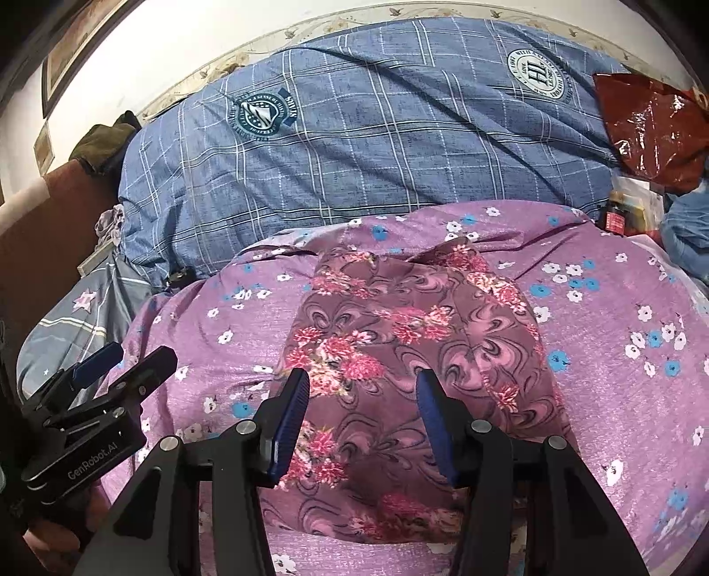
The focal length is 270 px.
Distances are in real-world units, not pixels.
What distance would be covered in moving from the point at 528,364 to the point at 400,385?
91 millimetres

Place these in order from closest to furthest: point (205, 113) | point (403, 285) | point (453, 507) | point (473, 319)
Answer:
point (453, 507)
point (473, 319)
point (403, 285)
point (205, 113)

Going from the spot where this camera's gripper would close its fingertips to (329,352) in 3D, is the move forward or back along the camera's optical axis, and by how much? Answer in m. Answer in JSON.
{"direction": "forward", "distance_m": 0.073}

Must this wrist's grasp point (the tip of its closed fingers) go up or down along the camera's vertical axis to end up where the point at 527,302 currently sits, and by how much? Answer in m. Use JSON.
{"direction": "up", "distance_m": 0.037}

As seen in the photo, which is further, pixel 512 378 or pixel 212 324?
pixel 212 324

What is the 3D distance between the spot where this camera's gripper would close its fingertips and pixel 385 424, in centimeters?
5.1

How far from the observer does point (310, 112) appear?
15.36 inches

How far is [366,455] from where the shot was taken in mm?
145

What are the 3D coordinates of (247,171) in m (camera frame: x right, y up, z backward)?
(-0.208, 0.244, -0.433)

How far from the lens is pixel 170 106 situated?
0.434 metres

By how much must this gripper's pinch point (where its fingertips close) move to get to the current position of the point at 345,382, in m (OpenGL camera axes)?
(-0.011, -0.018, -0.054)

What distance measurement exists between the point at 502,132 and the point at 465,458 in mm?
480

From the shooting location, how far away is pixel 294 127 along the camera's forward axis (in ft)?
1.311

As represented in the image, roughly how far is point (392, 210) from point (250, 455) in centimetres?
42.6

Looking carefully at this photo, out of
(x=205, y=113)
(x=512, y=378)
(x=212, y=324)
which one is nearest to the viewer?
(x=512, y=378)

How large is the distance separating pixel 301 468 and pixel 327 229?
34.6 centimetres

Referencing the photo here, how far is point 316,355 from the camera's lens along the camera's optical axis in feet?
0.662

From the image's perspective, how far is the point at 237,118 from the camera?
401 millimetres

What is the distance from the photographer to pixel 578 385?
0.541ft

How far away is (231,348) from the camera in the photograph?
0.969 feet

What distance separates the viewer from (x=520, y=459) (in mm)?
62

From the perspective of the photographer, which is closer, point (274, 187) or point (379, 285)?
point (379, 285)

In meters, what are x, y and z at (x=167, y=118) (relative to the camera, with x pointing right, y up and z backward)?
(-0.470, 0.451, -0.423)

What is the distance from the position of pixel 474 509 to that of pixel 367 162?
45.4 centimetres

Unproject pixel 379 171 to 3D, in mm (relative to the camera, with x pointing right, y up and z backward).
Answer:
(32, 214, -405)

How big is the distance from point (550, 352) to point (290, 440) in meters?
0.226

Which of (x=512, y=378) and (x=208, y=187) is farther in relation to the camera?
(x=208, y=187)
